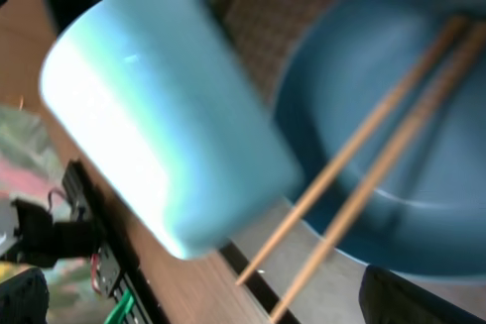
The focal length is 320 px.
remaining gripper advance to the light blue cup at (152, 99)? Still 30 mm.
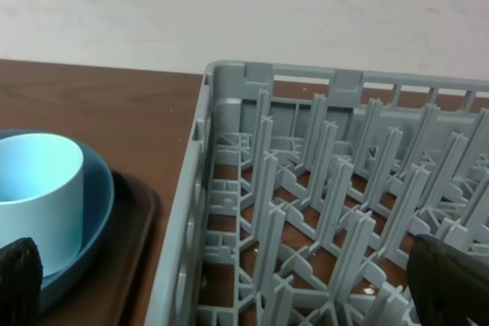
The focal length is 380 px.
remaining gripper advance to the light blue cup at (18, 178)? Still 166 mm.
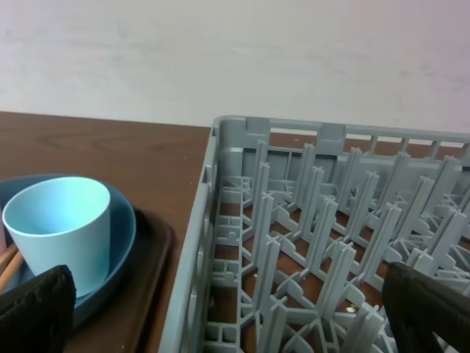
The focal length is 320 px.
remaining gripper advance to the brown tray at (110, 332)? Still 101 mm.
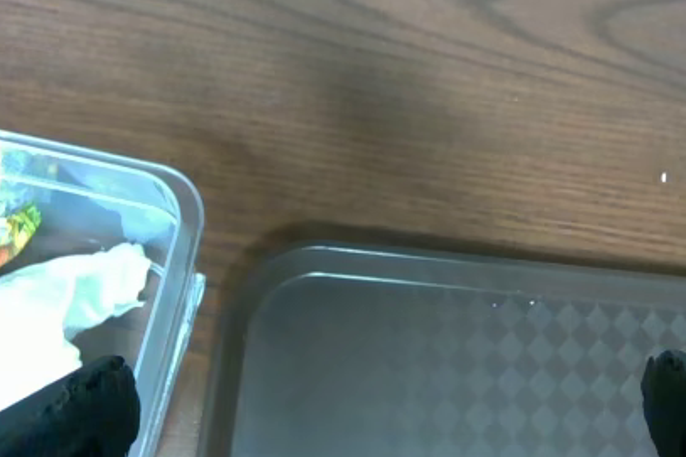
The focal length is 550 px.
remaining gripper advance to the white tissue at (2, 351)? Still 103 mm.
